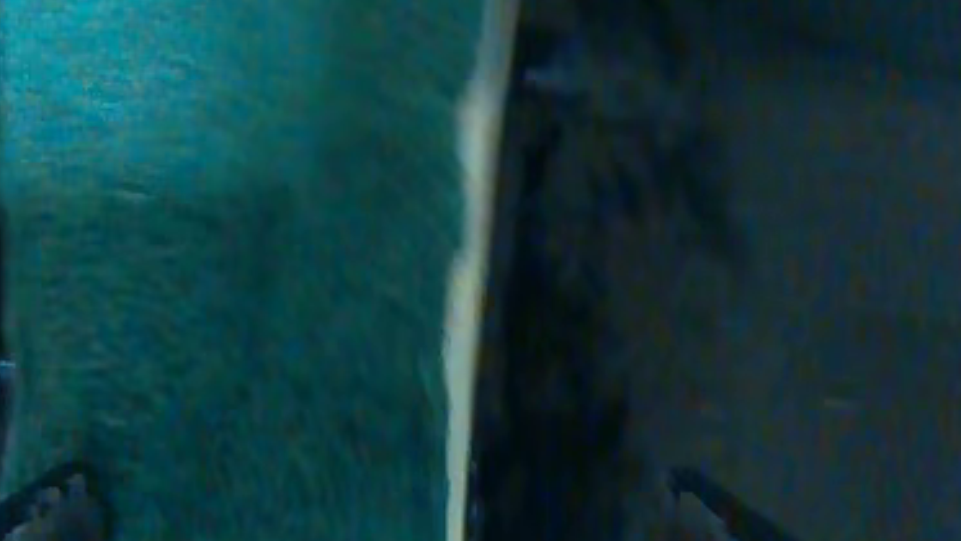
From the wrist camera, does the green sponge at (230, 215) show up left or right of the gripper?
Left
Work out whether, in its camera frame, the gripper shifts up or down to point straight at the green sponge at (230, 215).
Up
